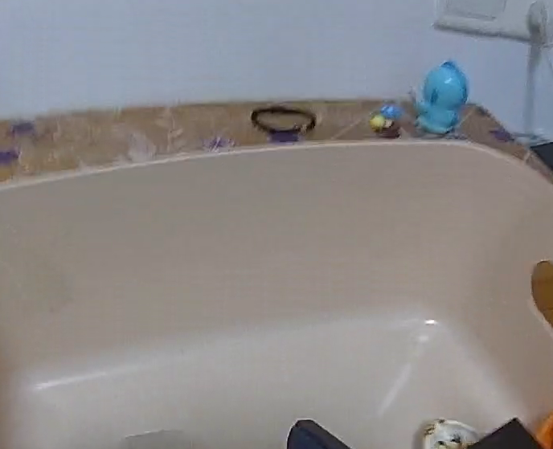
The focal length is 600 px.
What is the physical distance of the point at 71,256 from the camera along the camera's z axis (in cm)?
25.9

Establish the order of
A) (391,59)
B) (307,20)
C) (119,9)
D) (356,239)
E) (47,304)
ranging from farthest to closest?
(391,59)
(307,20)
(119,9)
(356,239)
(47,304)

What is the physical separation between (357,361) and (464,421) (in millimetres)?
69

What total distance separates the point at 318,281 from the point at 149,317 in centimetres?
9.1

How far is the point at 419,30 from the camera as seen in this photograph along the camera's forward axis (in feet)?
1.986

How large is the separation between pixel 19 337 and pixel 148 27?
1.148ft

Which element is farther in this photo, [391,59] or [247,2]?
[391,59]

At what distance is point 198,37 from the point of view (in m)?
0.543

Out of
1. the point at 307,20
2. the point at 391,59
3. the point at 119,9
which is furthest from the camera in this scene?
the point at 391,59

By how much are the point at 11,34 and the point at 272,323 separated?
1.189 ft

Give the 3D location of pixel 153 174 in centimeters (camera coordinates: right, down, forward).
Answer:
(-5.2, -2.2, 25.4)

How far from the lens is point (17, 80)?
51.2 centimetres

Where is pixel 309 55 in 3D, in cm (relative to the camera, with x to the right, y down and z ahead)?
(3.8, -16.8, 58.7)

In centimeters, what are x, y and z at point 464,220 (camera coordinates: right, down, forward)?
(10.3, -0.4, 31.8)

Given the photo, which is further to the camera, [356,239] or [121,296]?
[356,239]

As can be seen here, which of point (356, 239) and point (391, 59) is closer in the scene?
point (356, 239)

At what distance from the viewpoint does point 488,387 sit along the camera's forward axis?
31.5 centimetres

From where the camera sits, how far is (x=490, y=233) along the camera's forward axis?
31.3 cm

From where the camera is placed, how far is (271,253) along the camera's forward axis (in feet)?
0.982

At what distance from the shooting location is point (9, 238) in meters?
0.239

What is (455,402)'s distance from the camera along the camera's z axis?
310 millimetres

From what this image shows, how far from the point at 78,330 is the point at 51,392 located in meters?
0.036

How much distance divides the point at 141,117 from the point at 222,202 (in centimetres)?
30.1
